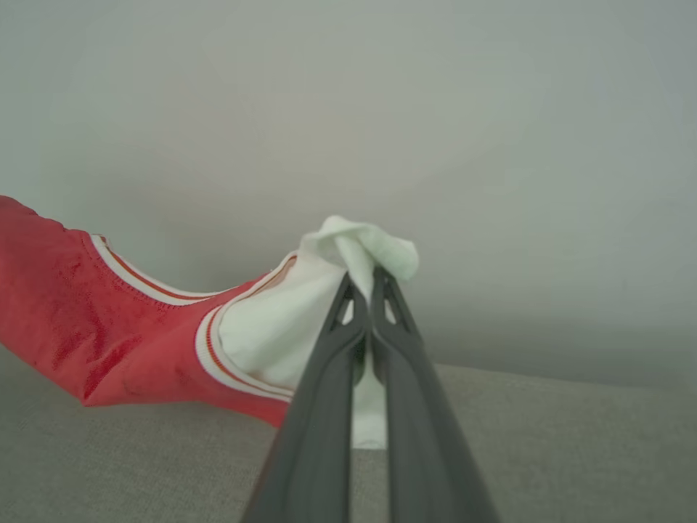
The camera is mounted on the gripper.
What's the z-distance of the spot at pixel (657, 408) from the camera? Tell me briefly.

The depth of the spot at pixel (657, 408) is 23.8 cm.

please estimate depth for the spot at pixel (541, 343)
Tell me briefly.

Along the camera's viewing axis, the spot at pixel (541, 343) is 42.3 cm out.

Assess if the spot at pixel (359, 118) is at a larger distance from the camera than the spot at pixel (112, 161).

No

